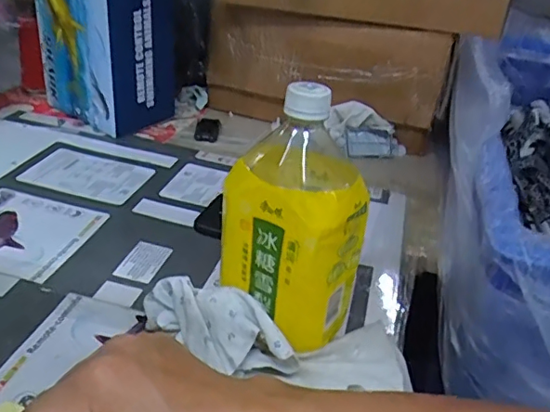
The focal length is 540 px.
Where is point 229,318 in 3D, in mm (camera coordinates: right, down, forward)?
(-33, 81, 390)

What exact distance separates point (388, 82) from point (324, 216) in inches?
17.09

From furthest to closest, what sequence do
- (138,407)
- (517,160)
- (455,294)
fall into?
1. (517,160)
2. (455,294)
3. (138,407)

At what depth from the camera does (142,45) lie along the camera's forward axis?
27.46 inches

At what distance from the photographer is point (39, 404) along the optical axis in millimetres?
316

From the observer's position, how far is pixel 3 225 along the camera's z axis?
1.743ft

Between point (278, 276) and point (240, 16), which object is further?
point (240, 16)

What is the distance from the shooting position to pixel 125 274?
490 millimetres

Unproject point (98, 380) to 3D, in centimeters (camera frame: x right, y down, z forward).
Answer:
(-9.8, 9.7, 30.1)

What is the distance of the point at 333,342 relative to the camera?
42.6cm

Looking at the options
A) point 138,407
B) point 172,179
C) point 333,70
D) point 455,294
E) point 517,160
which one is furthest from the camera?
point 517,160

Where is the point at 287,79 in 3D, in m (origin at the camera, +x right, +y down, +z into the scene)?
(0.018, -0.184, 0.786)

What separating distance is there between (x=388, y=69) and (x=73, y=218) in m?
0.444

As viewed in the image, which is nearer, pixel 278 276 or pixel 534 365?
pixel 278 276

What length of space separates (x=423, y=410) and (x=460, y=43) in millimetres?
558

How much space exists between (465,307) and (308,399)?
21.6 cm

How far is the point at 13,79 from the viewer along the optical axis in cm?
85.4

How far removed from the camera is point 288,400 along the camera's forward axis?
0.326 metres

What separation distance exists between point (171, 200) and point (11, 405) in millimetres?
290

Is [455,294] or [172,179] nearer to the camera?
[455,294]

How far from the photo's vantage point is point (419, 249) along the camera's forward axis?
1.916 ft

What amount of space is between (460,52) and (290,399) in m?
0.585

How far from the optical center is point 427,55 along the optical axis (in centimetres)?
71.0
